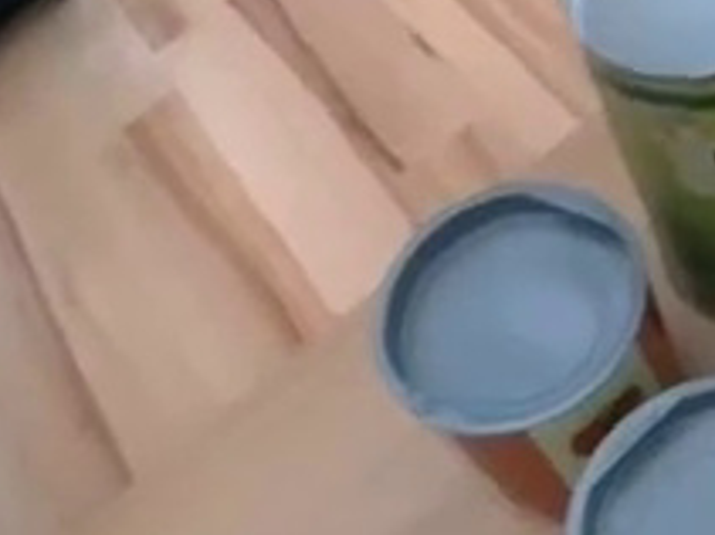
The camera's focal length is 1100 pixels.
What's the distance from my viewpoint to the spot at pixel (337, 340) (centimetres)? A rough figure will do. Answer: Roughly 34 centimetres from the viewpoint.
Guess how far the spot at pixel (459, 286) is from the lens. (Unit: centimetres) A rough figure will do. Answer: About 26 centimetres from the camera.
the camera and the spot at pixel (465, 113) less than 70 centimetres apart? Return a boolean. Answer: True
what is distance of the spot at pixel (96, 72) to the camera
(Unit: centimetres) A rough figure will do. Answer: That's 55 centimetres.
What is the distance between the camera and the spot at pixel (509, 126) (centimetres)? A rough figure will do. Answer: Roughly 41 centimetres.
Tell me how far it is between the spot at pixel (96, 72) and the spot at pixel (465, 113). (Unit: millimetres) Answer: About 203 millimetres.
